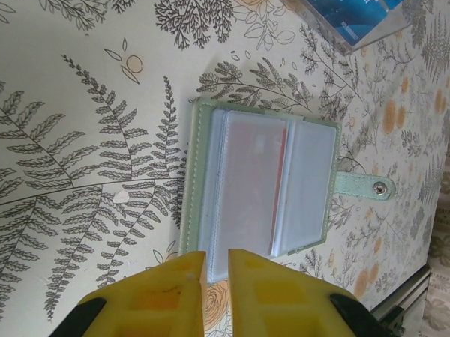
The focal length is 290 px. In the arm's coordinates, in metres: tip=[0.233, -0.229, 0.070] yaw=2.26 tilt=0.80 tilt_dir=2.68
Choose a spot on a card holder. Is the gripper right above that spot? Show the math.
Card holder: pixel (259, 183)
Going straight down, the gripper lands at: (133, 219)
Error right in the image ≈ 0.077 m
Error up in the image ≈ 0.005 m
Image right, in the arm's axes = (cos(yaw), sin(yaw)) = (cos(2.26), sin(2.26)) = (-0.636, 0.772)
Image up, in the arm's axes = (-sin(yaw), cos(yaw)) = (-0.772, -0.636)
Move = error right × image right + error up × image up = 0.077 × (-0.636, 0.772) + 0.005 × (-0.772, -0.636) = (-0.053, 0.056) m
Goal = tip + move = (0.233, -0.229) + (-0.053, 0.056) = (0.180, -0.173) m
Distance to move = √((-0.053)² + 0.056²) = 0.077 m
Lined up (within 0.02 m)? 0.077 ≥ 0.02, so no
